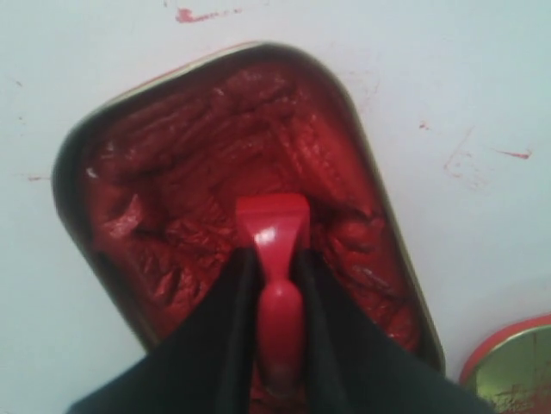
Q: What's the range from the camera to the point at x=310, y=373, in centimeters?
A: Looks like 9.9 centimeters.
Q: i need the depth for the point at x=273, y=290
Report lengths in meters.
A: It's about 0.095 meters away.
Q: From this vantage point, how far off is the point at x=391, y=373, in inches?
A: That's 2.6 inches.
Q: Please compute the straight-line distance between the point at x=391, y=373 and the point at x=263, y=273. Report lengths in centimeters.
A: It comes to 4.4 centimeters.
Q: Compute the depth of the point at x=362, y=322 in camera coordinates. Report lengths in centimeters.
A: 8.3 centimeters or so.
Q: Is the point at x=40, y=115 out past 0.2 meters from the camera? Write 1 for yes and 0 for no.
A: 0
